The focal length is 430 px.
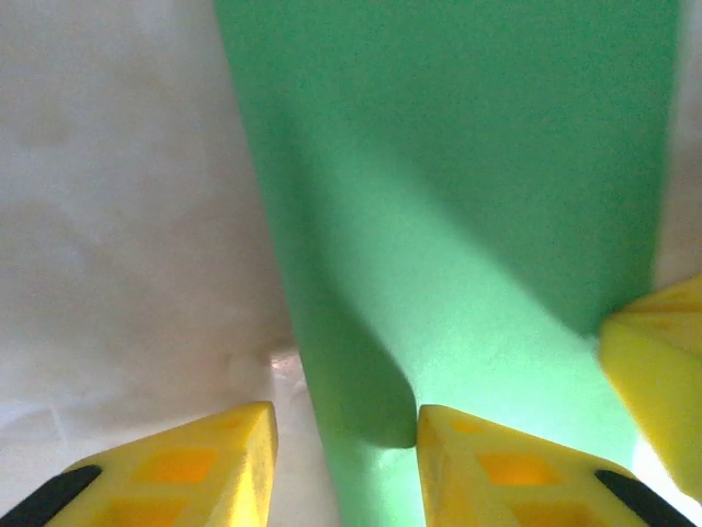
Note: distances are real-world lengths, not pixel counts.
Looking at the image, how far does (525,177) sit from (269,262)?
0.06 m

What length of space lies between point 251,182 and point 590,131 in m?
0.07

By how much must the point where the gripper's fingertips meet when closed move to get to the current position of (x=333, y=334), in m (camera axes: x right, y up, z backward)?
(-0.003, 0.019, -0.002)

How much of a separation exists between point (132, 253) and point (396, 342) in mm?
59

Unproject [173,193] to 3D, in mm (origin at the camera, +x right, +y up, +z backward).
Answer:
(-32, 14, -81)

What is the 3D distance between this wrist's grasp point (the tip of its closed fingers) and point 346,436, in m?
0.01

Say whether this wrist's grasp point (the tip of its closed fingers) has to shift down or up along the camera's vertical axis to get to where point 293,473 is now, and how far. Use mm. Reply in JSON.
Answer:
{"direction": "down", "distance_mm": 18}

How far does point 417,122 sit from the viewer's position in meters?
0.08

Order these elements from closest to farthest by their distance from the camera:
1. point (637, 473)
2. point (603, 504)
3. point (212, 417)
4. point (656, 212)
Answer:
point (603, 504), point (212, 417), point (656, 212), point (637, 473)

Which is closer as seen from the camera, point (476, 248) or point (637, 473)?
point (476, 248)

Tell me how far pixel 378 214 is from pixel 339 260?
0.49 inches

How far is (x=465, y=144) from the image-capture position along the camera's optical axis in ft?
0.28

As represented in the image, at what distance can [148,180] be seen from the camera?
79 mm

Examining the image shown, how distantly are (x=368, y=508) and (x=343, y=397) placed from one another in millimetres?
38

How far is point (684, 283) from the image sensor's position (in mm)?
110

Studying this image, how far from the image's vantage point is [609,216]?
0.326 feet

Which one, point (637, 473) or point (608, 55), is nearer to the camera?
point (608, 55)

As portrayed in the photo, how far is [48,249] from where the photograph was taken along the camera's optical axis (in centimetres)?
8.0

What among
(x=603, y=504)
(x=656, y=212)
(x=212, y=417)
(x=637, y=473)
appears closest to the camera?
(x=603, y=504)

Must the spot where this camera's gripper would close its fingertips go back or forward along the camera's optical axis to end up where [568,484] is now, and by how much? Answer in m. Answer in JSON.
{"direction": "back", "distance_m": 0.034}

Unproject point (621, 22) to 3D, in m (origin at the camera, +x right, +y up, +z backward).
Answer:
(0.055, 0.048, -0.084)

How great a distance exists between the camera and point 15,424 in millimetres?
91

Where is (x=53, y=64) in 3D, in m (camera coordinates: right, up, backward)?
(-0.048, 0.033, -0.070)

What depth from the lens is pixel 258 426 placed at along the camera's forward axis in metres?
0.08

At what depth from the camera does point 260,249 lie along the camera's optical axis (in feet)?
0.29

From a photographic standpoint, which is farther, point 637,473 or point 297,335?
point 637,473
